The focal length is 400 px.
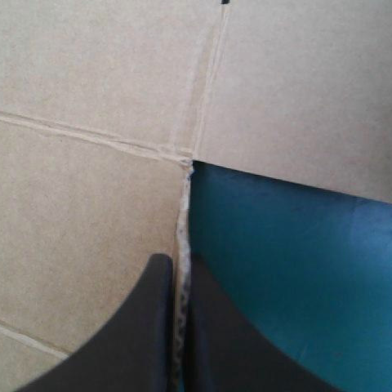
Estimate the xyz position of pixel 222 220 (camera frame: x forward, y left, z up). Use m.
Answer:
(0.171, -0.011, -0.010)

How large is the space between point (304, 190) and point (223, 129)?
4.1 cm

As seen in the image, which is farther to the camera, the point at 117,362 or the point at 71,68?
the point at 71,68

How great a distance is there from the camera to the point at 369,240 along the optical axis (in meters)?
0.159

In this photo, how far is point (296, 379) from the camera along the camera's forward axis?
6.5 centimetres

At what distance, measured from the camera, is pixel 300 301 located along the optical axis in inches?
6.51

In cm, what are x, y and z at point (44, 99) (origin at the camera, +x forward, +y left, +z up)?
(18.8, 7.2, 4.6)

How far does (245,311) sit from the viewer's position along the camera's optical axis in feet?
0.559

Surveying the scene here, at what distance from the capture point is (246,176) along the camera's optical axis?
0.555ft

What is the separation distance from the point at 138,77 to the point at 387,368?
0.153 meters

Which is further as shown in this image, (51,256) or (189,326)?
(51,256)

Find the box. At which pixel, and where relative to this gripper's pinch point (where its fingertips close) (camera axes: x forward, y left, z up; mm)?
[35, 163], offset (64, 70, 42)

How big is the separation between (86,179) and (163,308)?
0.352 ft

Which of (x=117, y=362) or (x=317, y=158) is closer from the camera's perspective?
(x=117, y=362)

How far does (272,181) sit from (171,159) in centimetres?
4.3

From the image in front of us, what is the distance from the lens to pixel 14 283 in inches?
7.40

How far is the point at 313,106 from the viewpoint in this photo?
0.163 m

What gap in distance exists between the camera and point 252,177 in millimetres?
169
